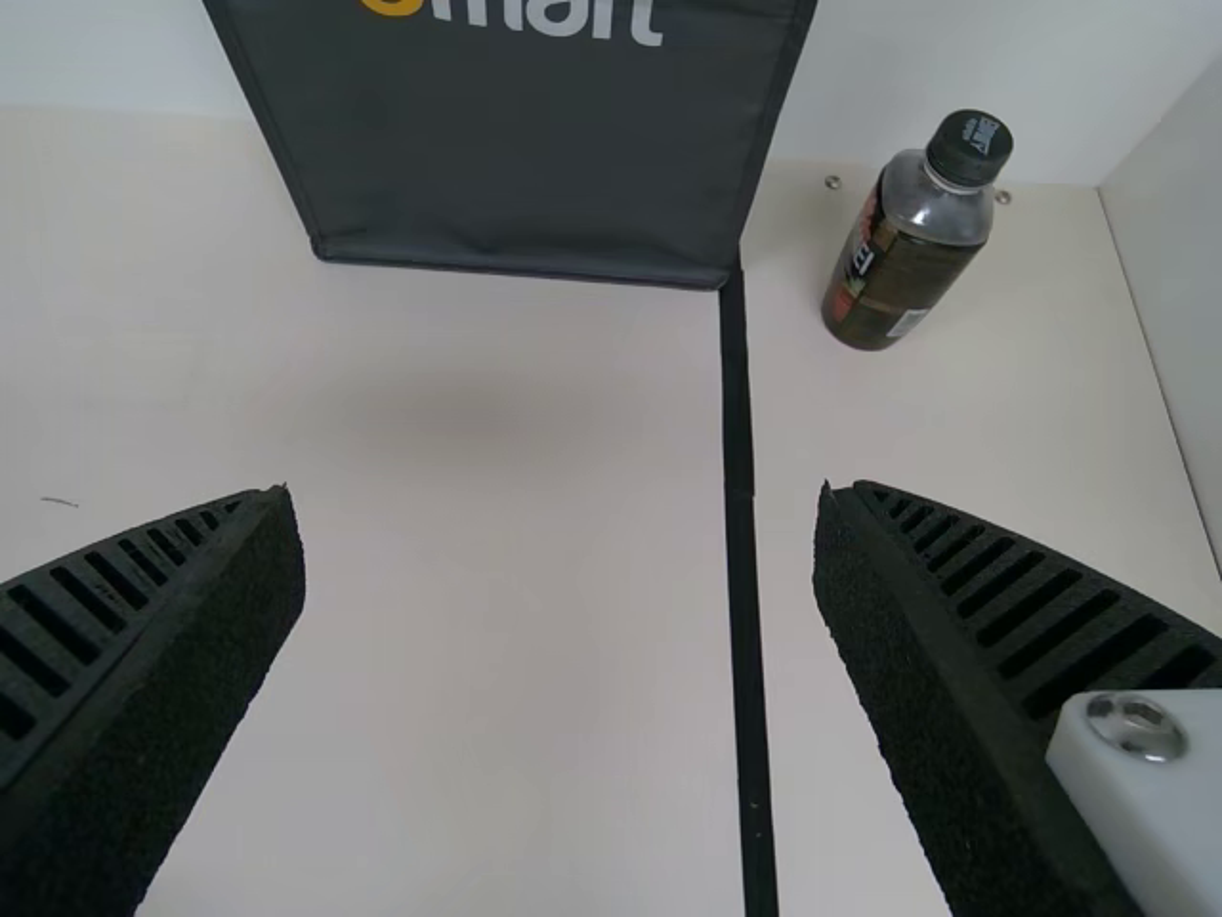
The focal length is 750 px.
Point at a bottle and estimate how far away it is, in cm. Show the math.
Position in the image: (927, 214)
Edges: (862, 349), (980, 111)
Apparent size = sqrt((980 - 862)**2 + (349 - 111)**2) = 266 px
True size ~ 16.5 cm
Depth = focal length * true size / apparent size = 750 * 16.5 / 266 = 46.5 cm
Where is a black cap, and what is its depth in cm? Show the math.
Position in the image: (969, 148)
Edges: (948, 181), (992, 114)
Apparent size = sqrt((992 - 948)**2 + (181 - 114)**2) = 80 px
True size ~ 4.0 cm
Depth = focal length * true size / apparent size = 750 * 4.0 / 80 = 37.5 cm
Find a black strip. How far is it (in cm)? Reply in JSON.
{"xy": [736, 383], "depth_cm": 50.9}
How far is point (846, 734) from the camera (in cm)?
41.5
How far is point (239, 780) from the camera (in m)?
0.385
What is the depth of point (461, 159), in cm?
45.1
